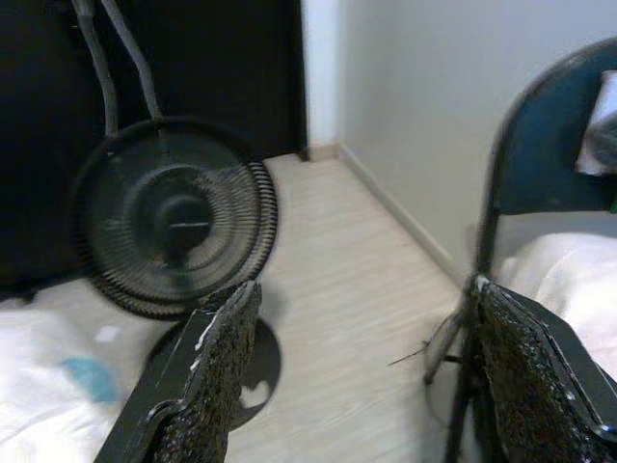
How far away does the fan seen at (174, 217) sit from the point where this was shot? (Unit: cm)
61.4 cm
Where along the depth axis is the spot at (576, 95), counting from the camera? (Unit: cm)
37.8 cm
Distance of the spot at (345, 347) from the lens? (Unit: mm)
966 mm
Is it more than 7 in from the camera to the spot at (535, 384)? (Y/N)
N
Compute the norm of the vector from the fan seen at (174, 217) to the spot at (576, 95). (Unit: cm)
54.3 cm
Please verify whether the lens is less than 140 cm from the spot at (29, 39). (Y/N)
Y
